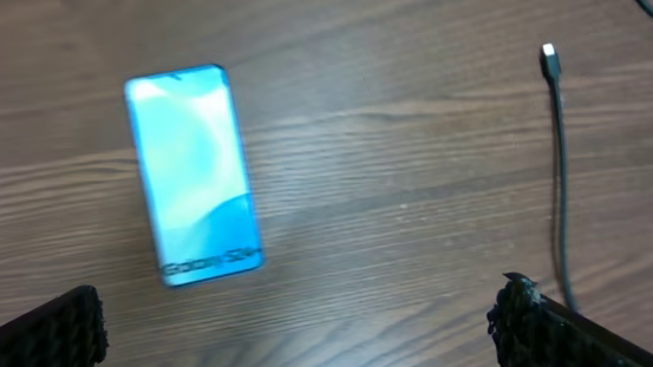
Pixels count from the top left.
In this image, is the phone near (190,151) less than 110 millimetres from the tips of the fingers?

No

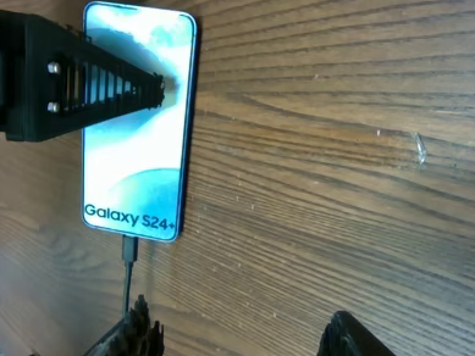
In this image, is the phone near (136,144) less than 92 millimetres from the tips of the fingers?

No

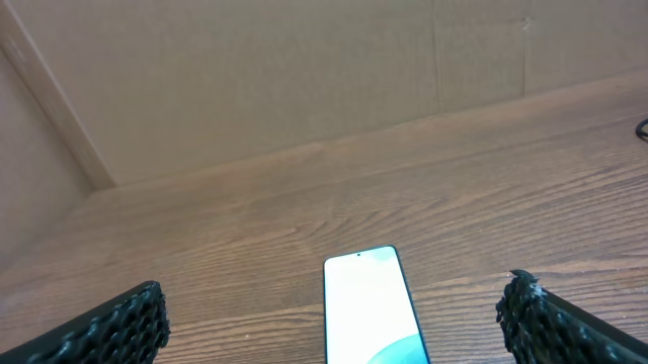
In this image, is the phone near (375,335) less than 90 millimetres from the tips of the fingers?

No

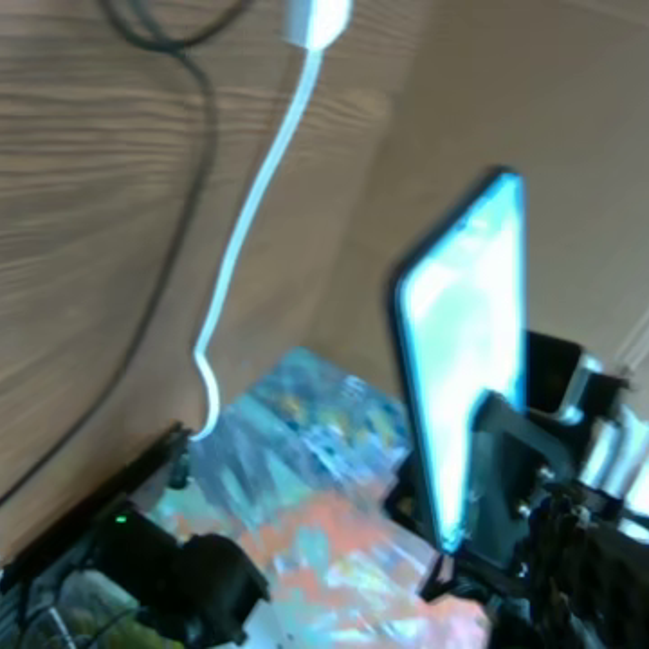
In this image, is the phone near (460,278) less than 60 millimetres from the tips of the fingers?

No

